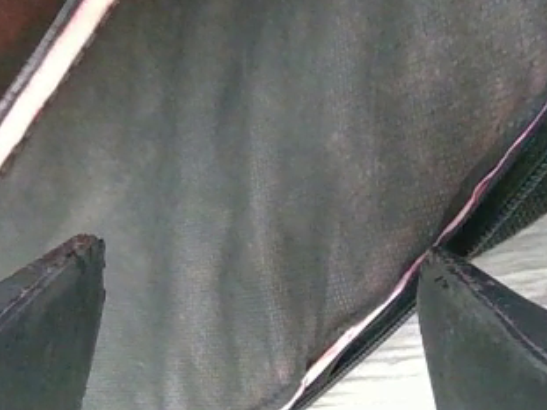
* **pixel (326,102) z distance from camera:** 22.4 centimetres
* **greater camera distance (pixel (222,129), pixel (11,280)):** pixel (222,129)
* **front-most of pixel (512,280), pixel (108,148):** pixel (512,280)
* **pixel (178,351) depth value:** 25.8 centimetres
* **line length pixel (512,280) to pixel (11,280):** 14.3 centimetres
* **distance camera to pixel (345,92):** 22.0 centimetres
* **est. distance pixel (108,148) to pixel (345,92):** 10.6 centimetres
